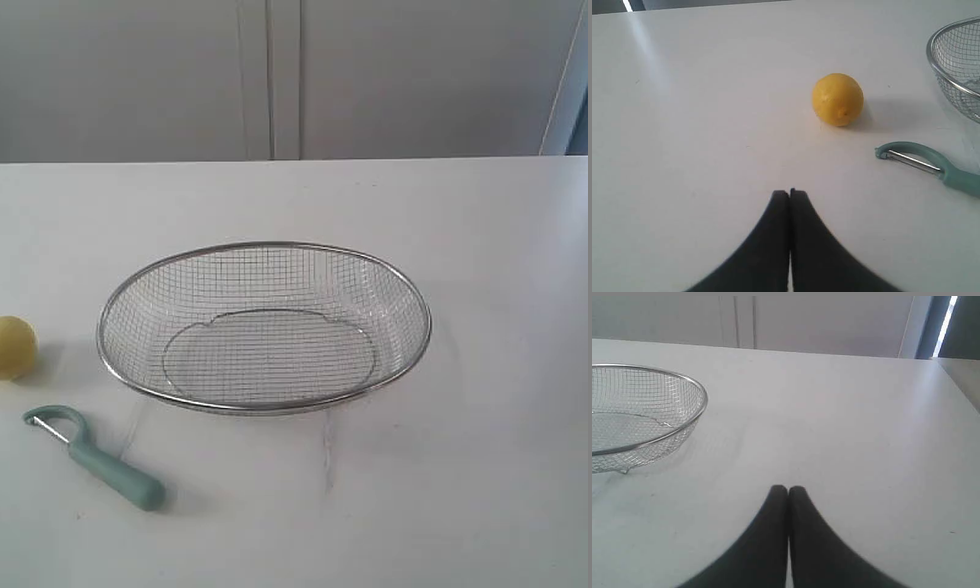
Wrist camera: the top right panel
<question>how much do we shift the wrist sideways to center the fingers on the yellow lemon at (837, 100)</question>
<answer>right 4.9 centimeters</answer>
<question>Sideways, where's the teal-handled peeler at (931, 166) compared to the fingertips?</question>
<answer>right 13.0 centimeters</answer>
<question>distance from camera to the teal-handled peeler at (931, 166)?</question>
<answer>27.1 centimeters</answer>
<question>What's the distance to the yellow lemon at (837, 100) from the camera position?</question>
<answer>29.1 centimeters</answer>
